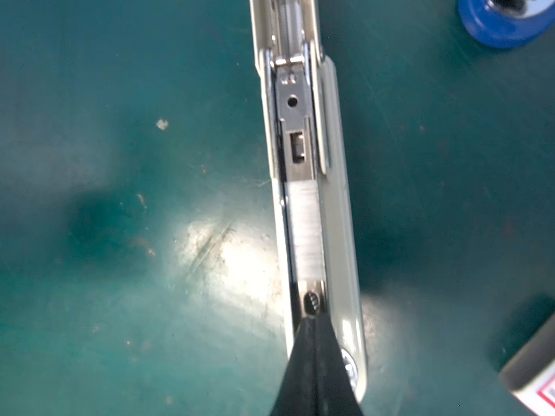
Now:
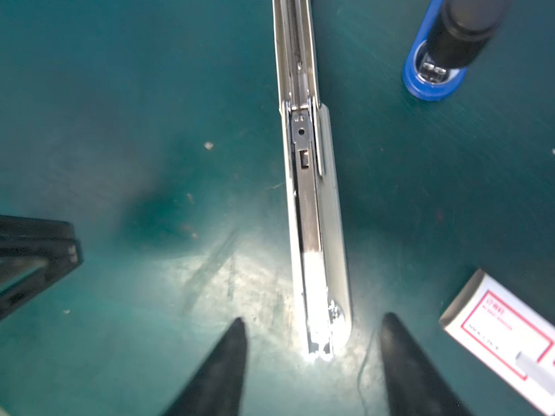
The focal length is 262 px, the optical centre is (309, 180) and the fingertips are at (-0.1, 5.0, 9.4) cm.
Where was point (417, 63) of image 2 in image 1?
out of view
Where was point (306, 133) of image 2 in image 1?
[301, 104]
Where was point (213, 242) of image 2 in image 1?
[178, 261]
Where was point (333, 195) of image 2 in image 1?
[342, 199]
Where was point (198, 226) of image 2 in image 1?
[156, 239]
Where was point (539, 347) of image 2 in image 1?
out of view
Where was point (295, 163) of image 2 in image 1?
[282, 153]
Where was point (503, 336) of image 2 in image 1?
out of view
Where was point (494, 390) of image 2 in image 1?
out of view
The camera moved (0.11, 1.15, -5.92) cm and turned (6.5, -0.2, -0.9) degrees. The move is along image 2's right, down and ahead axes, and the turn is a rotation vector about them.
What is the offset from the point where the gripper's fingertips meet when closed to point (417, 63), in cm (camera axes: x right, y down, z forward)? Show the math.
In image 1: out of view, so can't triangulate
Depth ≈ 16.6 cm
Right of the camera ≈ 6.8 cm
Down from the camera ≈ -6.9 cm
Offset = (right, down, depth) - fingertips = (6.8, -6.9, 16.6) - (-0.1, 5.0, 9.4) = (6.9, -11.9, 7.2) cm
Would closing now pinch that exact spot? no
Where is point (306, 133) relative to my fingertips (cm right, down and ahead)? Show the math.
In image 1: (301, 104)
Lens distortion: small
Corrected for the turn = (301, 104) rotated by (-6.5, 0.2, 0.9) degrees = (303, 135)
Parallax in x = 303 - 306 = -3 px, too small to triangulate
Depth ≈ 15.9 cm
Right of the camera ≈ -0.2 cm
Down from the camera ≈ -2.6 cm
Offset = (right, down, depth) - fingertips = (-0.2, -2.6, 15.9) - (-0.1, 5.0, 9.4) = (-0.1, -7.6, 6.5) cm
Would closing now pinch that exact spot? no
